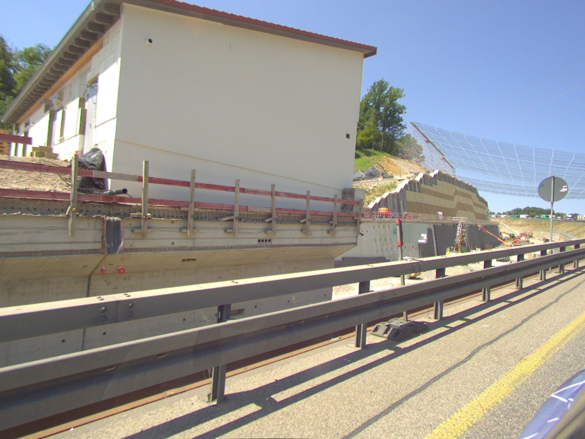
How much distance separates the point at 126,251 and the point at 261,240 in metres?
4.31

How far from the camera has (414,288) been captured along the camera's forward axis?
39770 millimetres

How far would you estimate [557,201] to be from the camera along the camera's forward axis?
11.4m

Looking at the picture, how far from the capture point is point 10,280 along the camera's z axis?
7.72 metres

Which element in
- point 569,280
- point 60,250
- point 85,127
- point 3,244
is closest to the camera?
point 3,244

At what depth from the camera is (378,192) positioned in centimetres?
7751

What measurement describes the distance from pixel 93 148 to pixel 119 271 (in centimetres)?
331

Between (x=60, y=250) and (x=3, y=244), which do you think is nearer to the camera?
(x=3, y=244)

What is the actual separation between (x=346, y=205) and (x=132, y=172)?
892 centimetres

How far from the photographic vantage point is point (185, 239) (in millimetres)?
9665

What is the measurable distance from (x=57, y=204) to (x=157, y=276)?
352 centimetres

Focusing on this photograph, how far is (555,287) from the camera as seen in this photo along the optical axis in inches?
337

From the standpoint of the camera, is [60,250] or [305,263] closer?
[60,250]

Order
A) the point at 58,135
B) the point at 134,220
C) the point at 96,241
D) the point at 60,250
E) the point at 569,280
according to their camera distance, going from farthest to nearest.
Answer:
the point at 58,135 → the point at 569,280 → the point at 134,220 → the point at 96,241 → the point at 60,250

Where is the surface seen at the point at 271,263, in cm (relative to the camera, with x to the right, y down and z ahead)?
(-81, 155, 1336)

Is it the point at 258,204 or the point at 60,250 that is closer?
the point at 60,250

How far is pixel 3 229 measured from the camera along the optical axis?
6.82 m

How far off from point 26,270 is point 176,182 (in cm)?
382

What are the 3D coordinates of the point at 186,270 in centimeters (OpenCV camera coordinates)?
(-324, 150, 1089)

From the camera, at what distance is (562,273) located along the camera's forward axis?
1078cm

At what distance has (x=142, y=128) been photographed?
9210 millimetres

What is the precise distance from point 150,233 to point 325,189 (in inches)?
302

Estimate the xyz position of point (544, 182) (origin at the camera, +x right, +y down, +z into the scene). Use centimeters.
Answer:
(773, -110, 1165)
